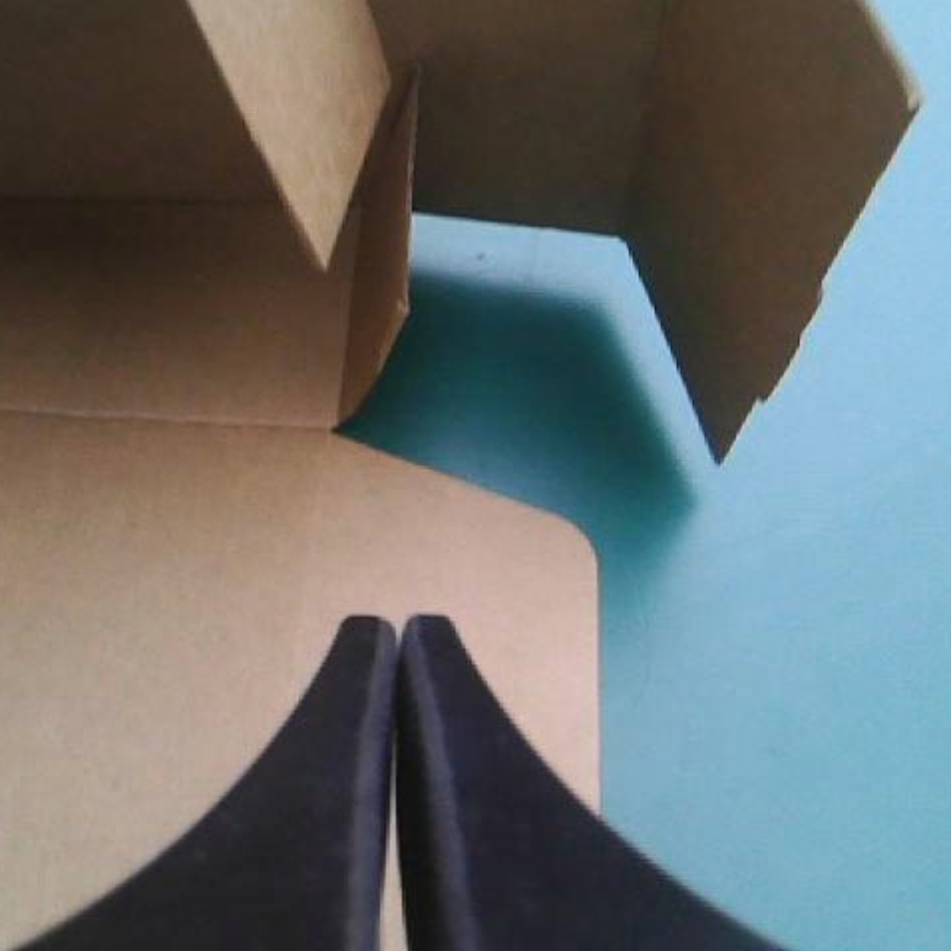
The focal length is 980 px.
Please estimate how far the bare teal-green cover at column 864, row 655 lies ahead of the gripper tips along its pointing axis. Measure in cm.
16.3 cm.

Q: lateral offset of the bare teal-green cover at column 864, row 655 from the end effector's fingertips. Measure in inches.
Right by 5.9 in.

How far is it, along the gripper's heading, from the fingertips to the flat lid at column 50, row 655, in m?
0.167 m.

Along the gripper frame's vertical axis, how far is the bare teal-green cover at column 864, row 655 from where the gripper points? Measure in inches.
Down by 4.1 in.

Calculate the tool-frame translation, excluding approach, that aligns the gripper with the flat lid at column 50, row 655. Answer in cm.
Left by 10.9 cm / down by 10.7 cm.

